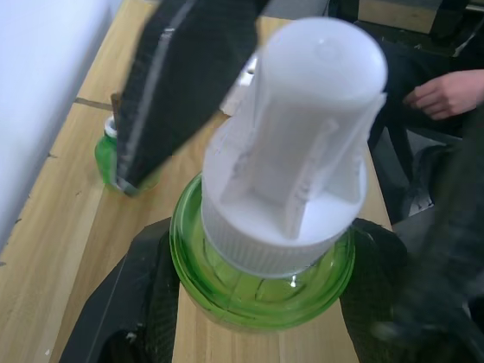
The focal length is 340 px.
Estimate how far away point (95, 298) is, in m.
0.06
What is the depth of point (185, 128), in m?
0.07
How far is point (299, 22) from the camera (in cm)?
5.3
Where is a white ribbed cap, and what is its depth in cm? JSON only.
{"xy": [283, 171], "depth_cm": 5.2}
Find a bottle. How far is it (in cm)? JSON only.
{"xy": [105, 149], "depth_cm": 26.3}
